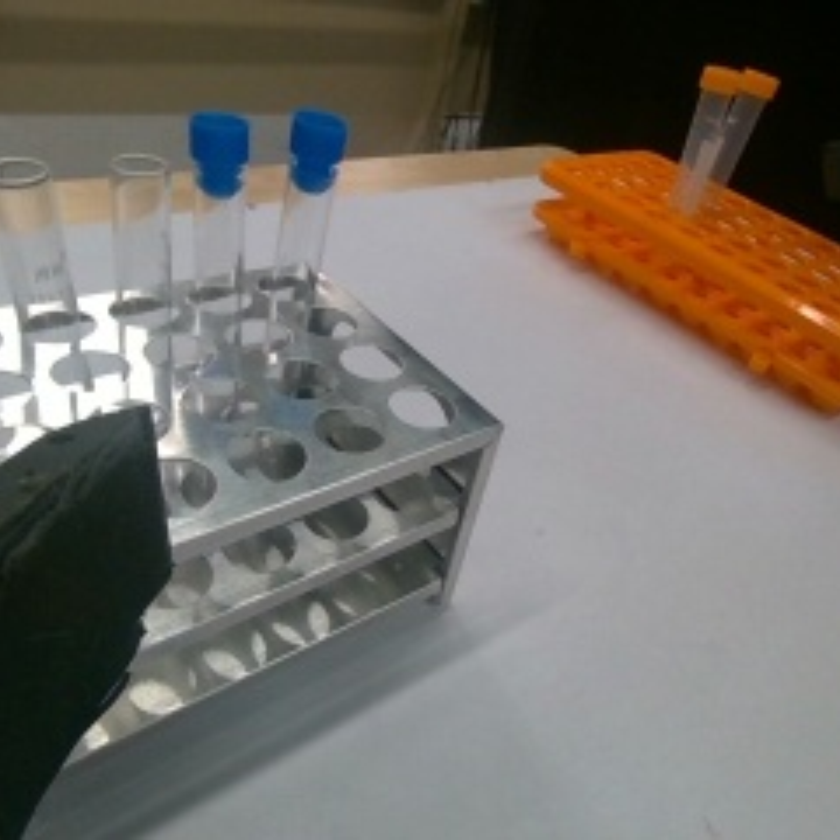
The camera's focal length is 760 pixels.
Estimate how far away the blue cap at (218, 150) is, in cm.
19.9
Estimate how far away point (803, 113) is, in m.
1.169
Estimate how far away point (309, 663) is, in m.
0.222
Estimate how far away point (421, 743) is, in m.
0.210
